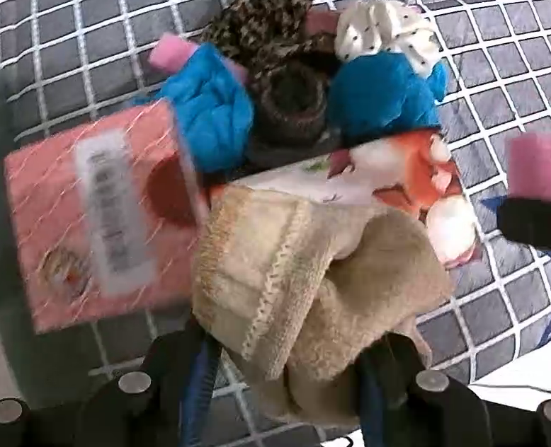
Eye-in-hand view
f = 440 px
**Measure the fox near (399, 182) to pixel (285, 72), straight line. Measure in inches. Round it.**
4 inches.

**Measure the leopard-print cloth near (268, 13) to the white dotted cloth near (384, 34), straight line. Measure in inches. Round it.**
3 inches.

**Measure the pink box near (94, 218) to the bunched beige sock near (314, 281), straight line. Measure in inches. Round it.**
4 inches.

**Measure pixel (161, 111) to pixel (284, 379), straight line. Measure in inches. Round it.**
4 inches.

